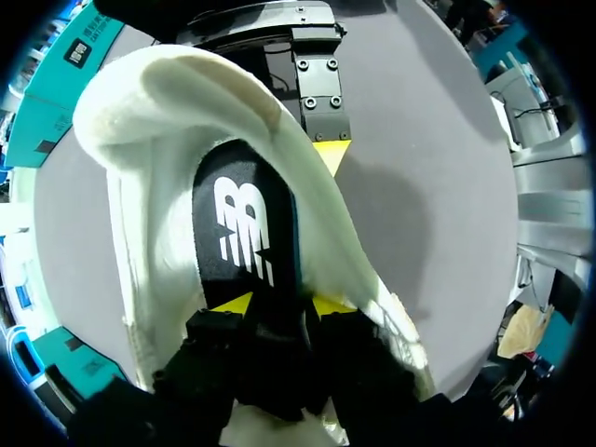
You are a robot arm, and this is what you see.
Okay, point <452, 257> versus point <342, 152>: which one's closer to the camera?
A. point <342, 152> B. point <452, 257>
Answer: A
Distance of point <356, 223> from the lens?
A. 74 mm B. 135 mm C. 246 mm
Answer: B
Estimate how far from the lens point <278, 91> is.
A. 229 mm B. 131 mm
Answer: B
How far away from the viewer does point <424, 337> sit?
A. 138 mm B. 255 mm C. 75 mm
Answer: A
